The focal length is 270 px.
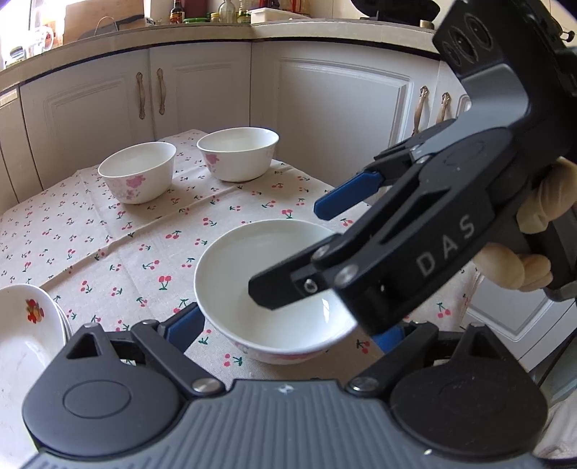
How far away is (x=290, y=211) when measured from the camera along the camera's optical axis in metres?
0.305

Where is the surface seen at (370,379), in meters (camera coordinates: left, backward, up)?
(-0.022, -0.061, -0.035)

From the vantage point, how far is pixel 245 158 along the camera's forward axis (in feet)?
1.029

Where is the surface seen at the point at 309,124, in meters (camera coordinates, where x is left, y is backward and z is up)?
(-0.074, -0.777, 0.367)

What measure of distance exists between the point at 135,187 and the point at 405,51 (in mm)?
624

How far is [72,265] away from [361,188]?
0.282 m

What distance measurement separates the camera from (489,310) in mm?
600

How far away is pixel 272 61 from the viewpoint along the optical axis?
0.741m

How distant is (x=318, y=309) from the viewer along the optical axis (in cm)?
17.5

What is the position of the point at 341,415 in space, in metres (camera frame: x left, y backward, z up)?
(-0.012, -0.048, -0.037)

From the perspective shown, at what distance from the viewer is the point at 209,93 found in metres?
0.755

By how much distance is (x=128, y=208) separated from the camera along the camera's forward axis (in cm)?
30.7

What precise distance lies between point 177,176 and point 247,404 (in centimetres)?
37.7

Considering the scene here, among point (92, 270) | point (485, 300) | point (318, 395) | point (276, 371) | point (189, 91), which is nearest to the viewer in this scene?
point (318, 395)

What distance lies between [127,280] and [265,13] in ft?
3.241

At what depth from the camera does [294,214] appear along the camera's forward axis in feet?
0.989

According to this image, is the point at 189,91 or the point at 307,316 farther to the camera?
the point at 189,91

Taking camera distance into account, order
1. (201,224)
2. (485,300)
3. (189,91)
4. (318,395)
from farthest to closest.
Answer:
(189,91) > (485,300) > (201,224) > (318,395)

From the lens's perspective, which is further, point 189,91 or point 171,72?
point 189,91

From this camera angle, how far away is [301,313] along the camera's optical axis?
0.176m

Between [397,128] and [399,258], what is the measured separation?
659 mm

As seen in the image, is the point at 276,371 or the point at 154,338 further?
the point at 276,371

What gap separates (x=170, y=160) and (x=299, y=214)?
0.172 m
